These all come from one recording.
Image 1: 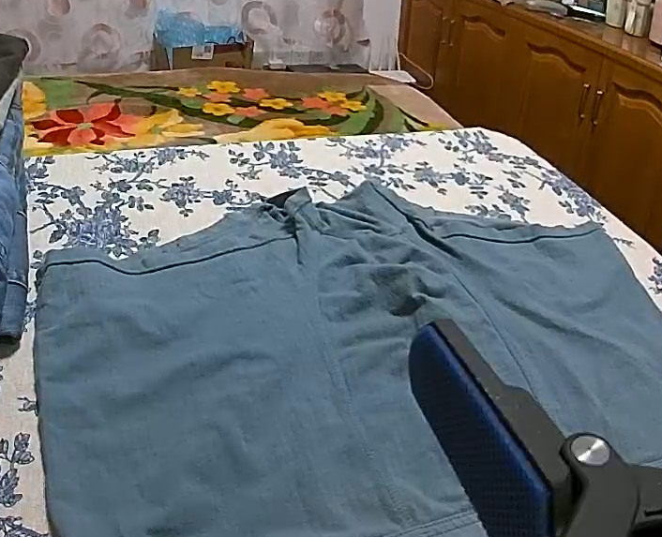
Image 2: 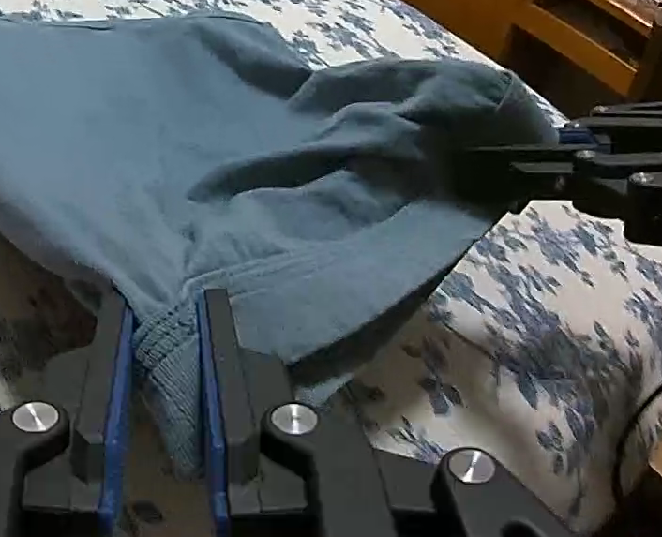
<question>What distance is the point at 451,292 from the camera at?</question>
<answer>0.3 m</answer>
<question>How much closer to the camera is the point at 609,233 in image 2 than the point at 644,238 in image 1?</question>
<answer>1.2 m</answer>
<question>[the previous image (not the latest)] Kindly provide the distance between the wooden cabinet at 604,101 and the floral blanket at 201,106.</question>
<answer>1.2 m</answer>
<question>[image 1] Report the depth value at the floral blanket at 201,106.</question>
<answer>1.4 m</answer>
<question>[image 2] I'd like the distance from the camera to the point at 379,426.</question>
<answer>0.2 m</answer>
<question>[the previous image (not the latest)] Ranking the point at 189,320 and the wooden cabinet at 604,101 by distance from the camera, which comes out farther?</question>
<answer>The wooden cabinet at 604,101</answer>
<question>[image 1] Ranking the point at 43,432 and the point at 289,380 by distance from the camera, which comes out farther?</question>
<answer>The point at 289,380</answer>
